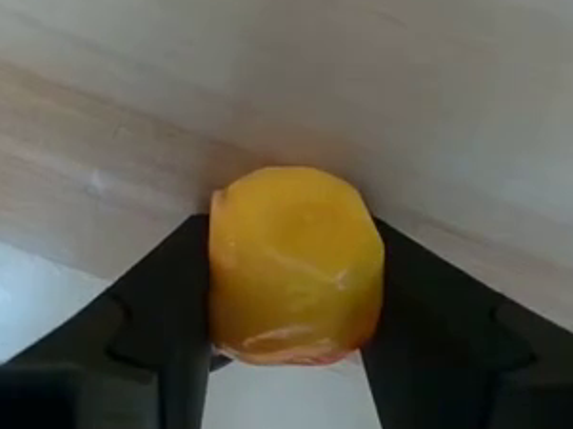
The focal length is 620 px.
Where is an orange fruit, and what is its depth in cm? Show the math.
Location: (294, 239)
Edges: (296, 168), (296, 363)
Span in pixels = 363 - 168 = 195 px
Real span ≈ 2.9 cm
Distance from the camera = focal length × real span / span in pixels = 620 × 2.9 / 195 = 9.2 cm
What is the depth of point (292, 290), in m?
0.087
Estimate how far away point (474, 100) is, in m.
0.101
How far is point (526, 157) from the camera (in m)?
0.105
